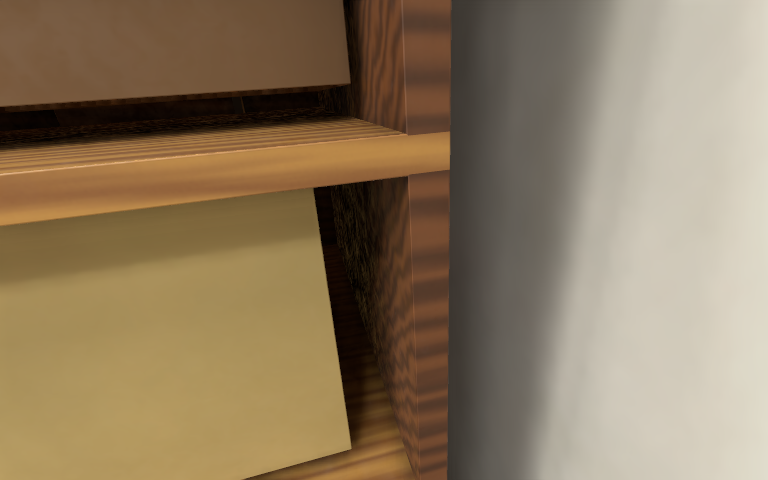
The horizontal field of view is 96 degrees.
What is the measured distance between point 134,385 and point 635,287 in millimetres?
714

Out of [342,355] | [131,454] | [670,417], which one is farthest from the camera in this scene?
[342,355]

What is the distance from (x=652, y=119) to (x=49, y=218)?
63.8 cm

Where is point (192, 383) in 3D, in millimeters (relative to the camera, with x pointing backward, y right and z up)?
(-524, -288, -215)

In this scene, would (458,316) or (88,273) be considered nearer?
(88,273)

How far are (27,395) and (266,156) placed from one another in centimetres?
48.4

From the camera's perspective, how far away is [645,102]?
16.47 inches

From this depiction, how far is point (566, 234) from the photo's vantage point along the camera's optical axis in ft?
1.911

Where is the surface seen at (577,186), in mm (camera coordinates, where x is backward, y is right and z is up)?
(-543, 301, 83)

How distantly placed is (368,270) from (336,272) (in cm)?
60.8

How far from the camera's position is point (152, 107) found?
4.137 feet

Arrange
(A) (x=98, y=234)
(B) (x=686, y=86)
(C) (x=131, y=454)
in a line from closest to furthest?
(B) (x=686, y=86) < (A) (x=98, y=234) < (C) (x=131, y=454)

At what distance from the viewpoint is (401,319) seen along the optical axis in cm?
52.8

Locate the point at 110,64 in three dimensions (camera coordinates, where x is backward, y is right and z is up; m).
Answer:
(-0.441, -0.346, 0.222)

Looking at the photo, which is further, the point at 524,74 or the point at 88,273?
the point at 524,74

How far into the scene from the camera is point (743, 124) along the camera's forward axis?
331 millimetres

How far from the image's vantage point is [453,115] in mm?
921

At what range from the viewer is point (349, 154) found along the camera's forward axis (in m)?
0.357

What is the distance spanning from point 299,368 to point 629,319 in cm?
49.4

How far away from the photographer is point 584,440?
0.618 metres

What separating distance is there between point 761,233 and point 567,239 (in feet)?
0.843

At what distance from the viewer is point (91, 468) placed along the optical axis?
21.08 inches

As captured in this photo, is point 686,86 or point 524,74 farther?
point 524,74
